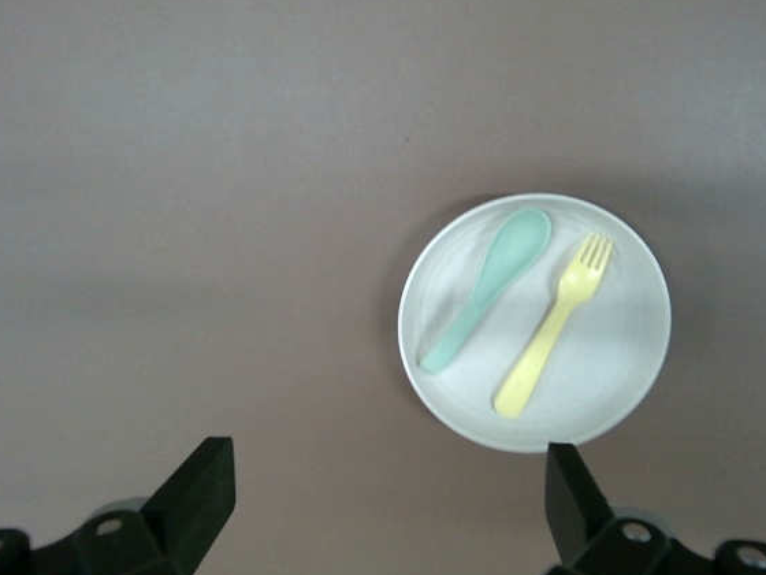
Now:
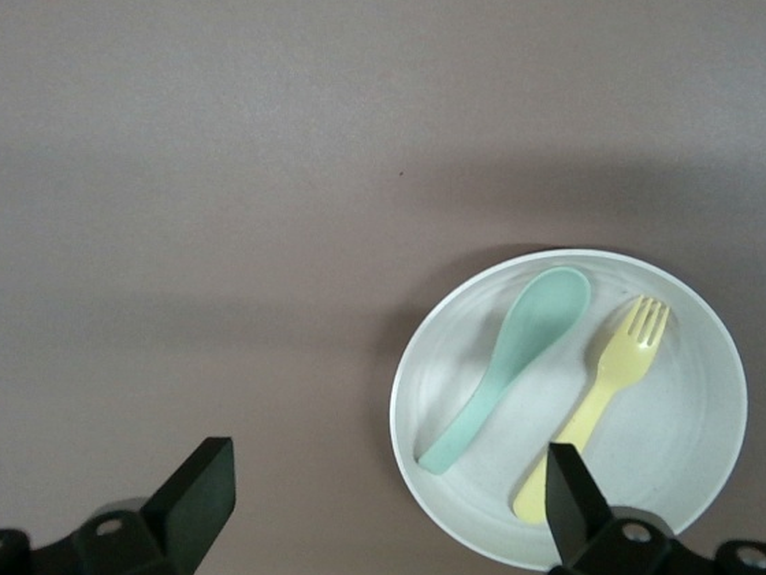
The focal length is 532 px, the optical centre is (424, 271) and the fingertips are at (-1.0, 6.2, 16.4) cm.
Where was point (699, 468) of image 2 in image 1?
[637, 369]
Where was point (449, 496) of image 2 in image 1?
[443, 394]
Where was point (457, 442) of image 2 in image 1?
[450, 347]
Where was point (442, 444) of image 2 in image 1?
[437, 351]
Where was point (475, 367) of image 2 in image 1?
[463, 288]
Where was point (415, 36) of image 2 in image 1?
[417, 33]
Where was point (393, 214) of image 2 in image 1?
[400, 170]
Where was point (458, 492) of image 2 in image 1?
[451, 391]
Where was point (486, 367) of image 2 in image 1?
[472, 289]
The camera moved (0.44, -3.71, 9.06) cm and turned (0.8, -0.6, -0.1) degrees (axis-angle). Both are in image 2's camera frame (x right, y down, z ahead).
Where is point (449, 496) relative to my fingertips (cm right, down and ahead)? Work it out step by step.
Same point in image 1: (443, 394)
Lens distortion: small
Corrected for the turn = (443, 394) rotated by (-0.8, 0.6, 0.1) degrees = (448, 402)
Disparity in y = 402 − 496 = -94 px
Pixels from centre = 402 − 271 = 131 px
Depth = (focal length × move down − pixels from centre × move ahead) ÷ disparity = (532 × (-3.71) − 131 × 9.06) ÷ (-94) = (-1973.72 − 1186.86) ÷ (-94) = -3160.58 ÷ (-94) = 33.6 cm
Right of the camera = (x − centre x) × depth ÷ focal length = (449 − 424) × 33.6 ÷ 532 = 1.6 cm
Down from the camera = (y − centre y) × depth ÷ focal length = (496 − 271) × 33.6 ÷ 532 = 14.2 cm
Offset = (right, down, depth) − fingertips = (1.6, 14.2, 33.6) − (-1.0, 6.2, 16.4) = (2.6, 8.0, 17.2) cm
Between the fingers? no
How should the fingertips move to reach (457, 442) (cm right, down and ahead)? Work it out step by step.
Same point in image 1: (450, 347)
Lens distortion: small
Corrected for the turn = (450, 347) rotated by (-0.8, 0.6, 0.1) degrees = (456, 355)
Disparity in y = 355 − 442 = -87 px
Pixels from centre = 355 − 271 = 84 px
Depth = (focal length × move down − pixels from centre × move ahead) ÷ disparity = (532 × (-3.71) − 84 × 9.06) ÷ (-87) = (-1973.72 − 761.04) ÷ (-87) = -2734.76 ÷ (-87) = 31.4 cm
Right of the camera = (x − centre x) × depth ÷ focal length = (457 − 424) × 31.4 ÷ 532 = 1.9 cm
Down from the camera = (y − centre y) × depth ÷ focal length = (442 − 271) × 31.4 ÷ 532 = 10.1 cm
Offset = (right, down, depth) − fingertips = (1.9, 10.1, 31.4) − (-1.0, 6.2, 16.4) = (2.9, 3.9, 15.0) cm
Between the fingers? no
